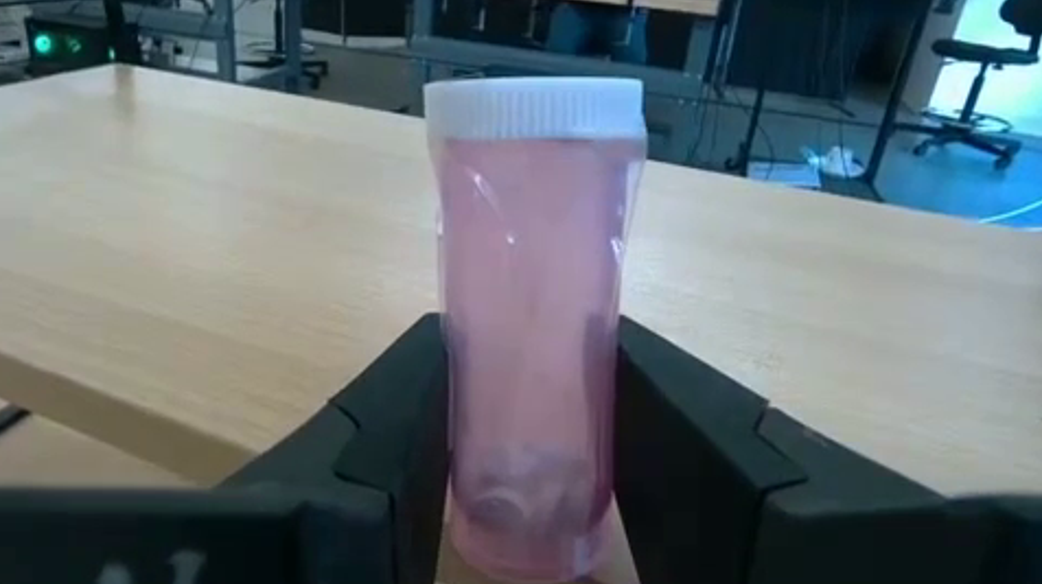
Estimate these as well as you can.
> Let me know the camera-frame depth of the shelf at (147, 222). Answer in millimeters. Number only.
184
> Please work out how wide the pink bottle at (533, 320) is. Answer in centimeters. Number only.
2.1
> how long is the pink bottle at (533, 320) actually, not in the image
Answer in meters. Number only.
0.061
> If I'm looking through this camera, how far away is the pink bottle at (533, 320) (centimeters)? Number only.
8.2
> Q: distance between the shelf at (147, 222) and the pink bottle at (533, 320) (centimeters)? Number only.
13.7
